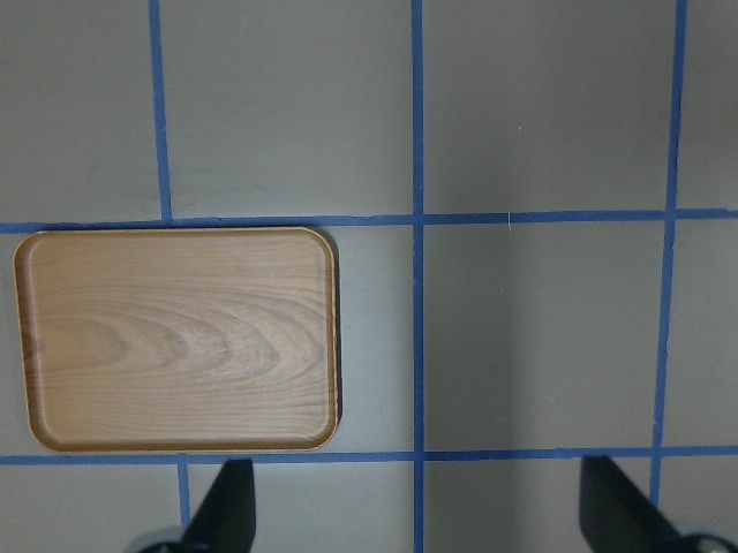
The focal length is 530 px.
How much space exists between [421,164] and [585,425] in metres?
0.309

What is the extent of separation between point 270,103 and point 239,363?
0.254 metres

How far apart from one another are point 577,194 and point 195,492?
0.485 metres

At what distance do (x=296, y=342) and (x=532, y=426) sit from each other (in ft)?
0.825

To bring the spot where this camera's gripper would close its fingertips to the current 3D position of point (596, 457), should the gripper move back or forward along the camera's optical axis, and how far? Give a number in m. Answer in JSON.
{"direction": "back", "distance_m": 0.018}

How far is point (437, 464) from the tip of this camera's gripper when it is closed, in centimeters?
41.0

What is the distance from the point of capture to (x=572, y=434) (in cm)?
53.9

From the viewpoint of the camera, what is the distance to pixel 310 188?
20.08 inches

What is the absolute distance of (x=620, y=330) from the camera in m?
0.525

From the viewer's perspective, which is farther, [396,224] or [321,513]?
[321,513]

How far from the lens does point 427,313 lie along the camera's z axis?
0.525m

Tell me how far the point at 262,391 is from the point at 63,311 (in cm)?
21.0

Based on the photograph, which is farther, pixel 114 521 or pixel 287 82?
pixel 114 521

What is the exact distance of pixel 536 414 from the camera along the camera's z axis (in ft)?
1.760

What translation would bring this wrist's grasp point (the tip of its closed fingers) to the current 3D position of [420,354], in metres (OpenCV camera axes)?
(0.034, 0.020, 0.369)

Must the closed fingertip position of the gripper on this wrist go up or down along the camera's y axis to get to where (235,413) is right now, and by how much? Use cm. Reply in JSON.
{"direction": "down", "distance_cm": 8.0}

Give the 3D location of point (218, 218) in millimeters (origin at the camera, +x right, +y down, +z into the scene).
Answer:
(-150, -55, 514)

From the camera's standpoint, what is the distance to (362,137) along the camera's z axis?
1.654 ft

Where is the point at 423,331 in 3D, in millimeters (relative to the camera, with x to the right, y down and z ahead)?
(49, 55, 527)

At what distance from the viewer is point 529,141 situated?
503 millimetres

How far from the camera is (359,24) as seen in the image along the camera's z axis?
1.612 ft

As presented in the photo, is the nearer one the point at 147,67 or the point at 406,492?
the point at 147,67

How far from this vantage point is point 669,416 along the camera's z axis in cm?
53.6

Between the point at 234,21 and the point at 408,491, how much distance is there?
489 millimetres

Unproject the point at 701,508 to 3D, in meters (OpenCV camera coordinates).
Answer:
(0.339, 0.241, 0.548)
